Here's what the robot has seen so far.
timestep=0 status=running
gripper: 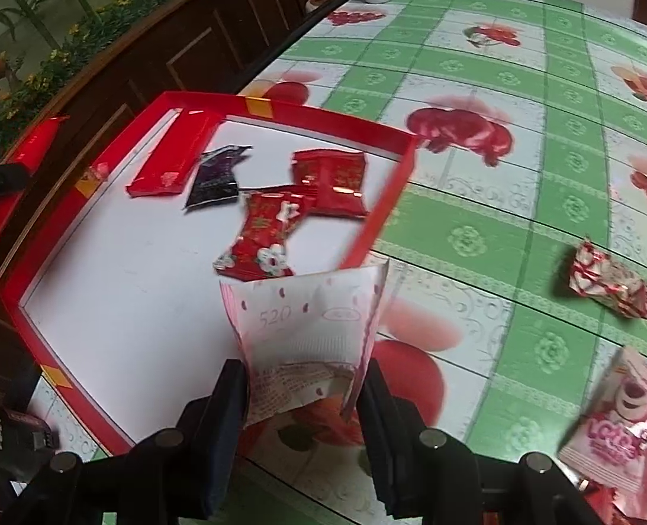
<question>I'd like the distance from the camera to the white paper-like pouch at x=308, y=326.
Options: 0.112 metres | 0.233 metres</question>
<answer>0.112 metres</answer>
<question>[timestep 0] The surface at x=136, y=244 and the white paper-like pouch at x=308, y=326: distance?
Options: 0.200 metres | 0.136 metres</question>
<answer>0.200 metres</answer>
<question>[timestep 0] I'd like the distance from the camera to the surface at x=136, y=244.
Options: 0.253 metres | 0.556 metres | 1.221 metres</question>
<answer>0.253 metres</answer>
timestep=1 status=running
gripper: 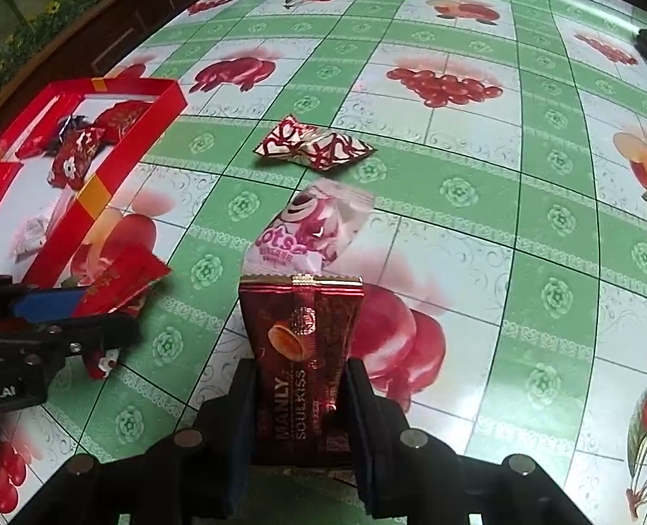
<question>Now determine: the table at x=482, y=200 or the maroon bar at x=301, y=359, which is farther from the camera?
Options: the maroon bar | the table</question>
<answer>the table</answer>
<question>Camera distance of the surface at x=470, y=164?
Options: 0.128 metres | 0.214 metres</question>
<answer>0.214 metres</answer>
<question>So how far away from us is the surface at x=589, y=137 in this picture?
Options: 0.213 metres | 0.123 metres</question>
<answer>0.213 metres</answer>
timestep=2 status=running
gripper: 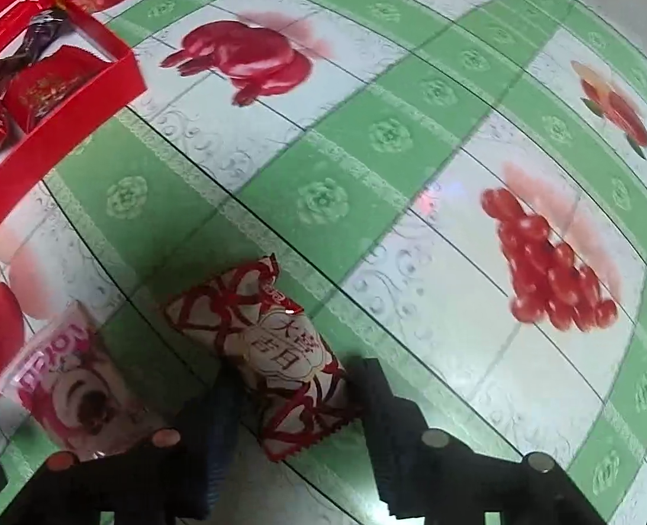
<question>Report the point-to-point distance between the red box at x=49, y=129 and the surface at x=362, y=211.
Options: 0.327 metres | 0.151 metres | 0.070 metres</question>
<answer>0.151 metres</answer>
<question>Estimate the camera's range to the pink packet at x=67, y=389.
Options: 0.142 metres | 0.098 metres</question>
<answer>0.098 metres</answer>
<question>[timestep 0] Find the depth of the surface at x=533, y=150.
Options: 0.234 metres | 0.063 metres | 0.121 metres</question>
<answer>0.234 metres</answer>
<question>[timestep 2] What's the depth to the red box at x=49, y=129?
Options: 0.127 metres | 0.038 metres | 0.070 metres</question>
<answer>0.127 metres</answer>
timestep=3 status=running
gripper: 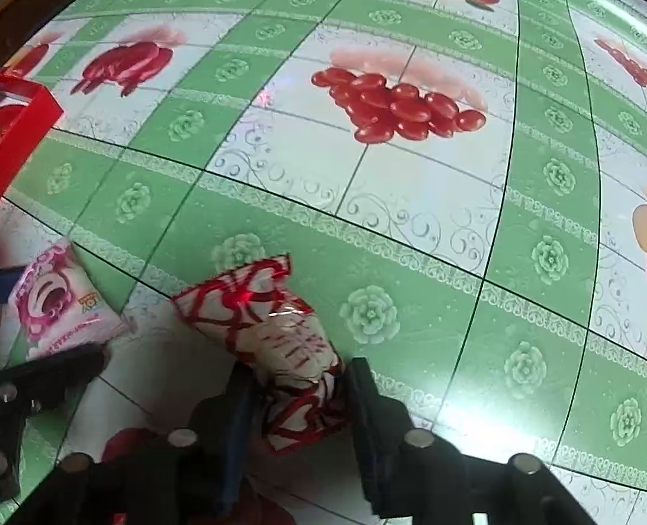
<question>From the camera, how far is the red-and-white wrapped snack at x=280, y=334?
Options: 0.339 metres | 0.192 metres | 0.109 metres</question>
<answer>0.109 metres</answer>
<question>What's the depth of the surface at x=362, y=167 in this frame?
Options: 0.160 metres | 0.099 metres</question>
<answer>0.160 metres</answer>
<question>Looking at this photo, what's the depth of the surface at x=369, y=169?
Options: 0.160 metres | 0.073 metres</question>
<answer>0.160 metres</answer>
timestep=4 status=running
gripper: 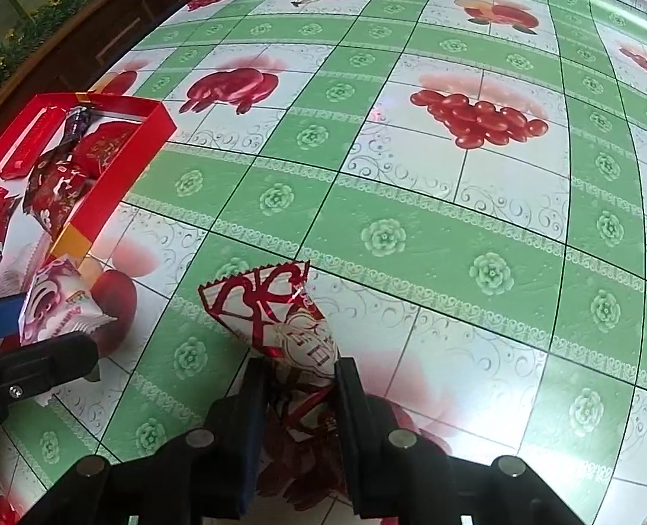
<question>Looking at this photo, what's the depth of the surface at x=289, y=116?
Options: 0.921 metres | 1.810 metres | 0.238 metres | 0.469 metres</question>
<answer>0.238 metres</answer>
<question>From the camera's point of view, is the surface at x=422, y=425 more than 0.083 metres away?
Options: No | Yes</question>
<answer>Yes</answer>
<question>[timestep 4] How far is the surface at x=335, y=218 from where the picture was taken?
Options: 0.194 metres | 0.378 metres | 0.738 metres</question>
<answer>0.194 metres</answer>
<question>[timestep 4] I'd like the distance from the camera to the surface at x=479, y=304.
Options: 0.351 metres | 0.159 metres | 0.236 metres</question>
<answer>0.159 metres</answer>
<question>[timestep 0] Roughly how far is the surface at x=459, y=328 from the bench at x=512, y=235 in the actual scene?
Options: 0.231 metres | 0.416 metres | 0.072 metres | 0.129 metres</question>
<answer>0.072 metres</answer>
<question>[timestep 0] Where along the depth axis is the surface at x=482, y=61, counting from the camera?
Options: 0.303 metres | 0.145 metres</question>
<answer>0.303 metres</answer>
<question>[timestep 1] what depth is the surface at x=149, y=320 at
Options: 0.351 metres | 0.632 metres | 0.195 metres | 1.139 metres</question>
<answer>0.195 metres</answer>
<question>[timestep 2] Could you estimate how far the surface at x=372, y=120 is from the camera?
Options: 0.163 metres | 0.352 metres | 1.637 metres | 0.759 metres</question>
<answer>0.163 metres</answer>
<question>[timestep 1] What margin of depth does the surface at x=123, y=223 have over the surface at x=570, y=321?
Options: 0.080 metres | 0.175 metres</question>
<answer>0.080 metres</answer>
